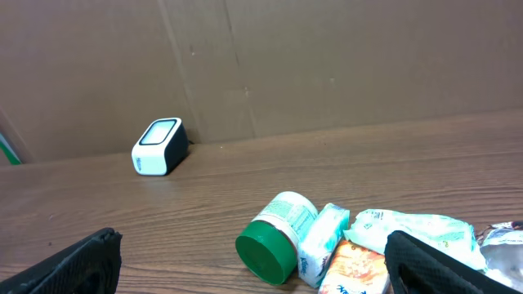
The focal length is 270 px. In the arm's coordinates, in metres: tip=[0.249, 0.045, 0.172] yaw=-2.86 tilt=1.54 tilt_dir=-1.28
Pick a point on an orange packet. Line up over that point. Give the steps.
Orange packet: at (356, 276)
Spot straight below the gripper: below the picture
Gap right in the picture ≈ 0.061 m
Gap up in the picture ≈ 0.098 m
Picture right, in the arm's axes = (cos(yaw), sin(yaw)) = (cos(-2.86), sin(-2.86)) = (-0.961, -0.278)
Picture up, in the arm's axes = (-sin(yaw), cos(yaw)) = (0.278, -0.961)
Move = gap right × picture right + gap up × picture up = 0.061 × (-0.961, -0.278) + 0.098 × (0.278, -0.961) = (-0.031, -0.111) m
New position = tip + move = (0.249, 0.045) + (-0.031, -0.111) = (0.218, -0.066) m
Length of the move = √((-0.031)² + (-0.111)²) = 0.115 m
Lined up before the move (within 0.02 m)? 0.115 ≥ 0.02, so no
